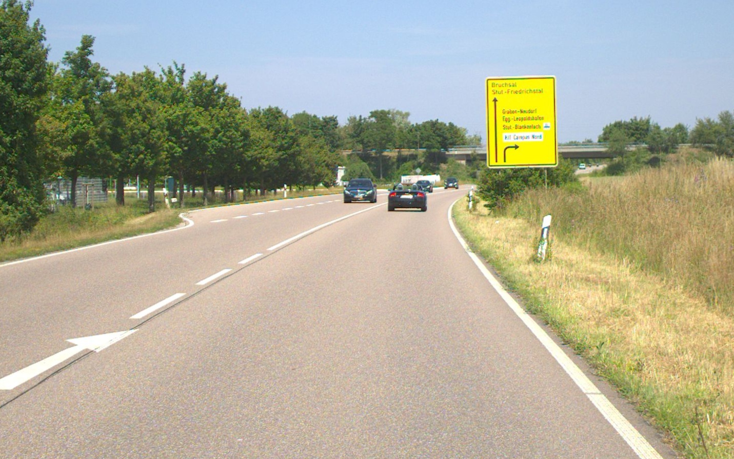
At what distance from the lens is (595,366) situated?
14370 mm

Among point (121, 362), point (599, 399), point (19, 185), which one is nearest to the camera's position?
point (599, 399)

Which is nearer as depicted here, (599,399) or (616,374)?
(599,399)

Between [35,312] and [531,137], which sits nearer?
[35,312]

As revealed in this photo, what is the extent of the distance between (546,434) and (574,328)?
666 centimetres

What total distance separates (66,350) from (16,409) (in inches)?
150

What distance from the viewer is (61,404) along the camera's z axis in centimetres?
1173

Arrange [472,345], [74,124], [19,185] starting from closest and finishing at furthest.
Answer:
[472,345] < [19,185] < [74,124]

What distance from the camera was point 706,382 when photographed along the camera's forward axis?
1311 cm

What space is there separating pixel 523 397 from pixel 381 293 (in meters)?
10.6

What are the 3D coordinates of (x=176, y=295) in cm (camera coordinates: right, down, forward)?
(-242, 83, 2238)

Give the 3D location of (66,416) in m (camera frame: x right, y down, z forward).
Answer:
(-1.89, 1.17, 11.12)

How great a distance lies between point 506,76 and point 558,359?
54.5 metres

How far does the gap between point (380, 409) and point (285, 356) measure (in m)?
3.35

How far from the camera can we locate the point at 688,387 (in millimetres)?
12455

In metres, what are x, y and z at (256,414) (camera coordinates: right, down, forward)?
(-0.71, 1.18, 11.30)

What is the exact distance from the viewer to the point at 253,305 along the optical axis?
67.5 feet

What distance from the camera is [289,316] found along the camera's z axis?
62.2 ft

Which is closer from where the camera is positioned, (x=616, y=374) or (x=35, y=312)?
(x=616, y=374)

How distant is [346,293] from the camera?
2281cm

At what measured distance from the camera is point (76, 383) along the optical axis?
12.9 m

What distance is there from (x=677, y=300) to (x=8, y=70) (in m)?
23.9

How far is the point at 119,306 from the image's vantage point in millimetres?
20183
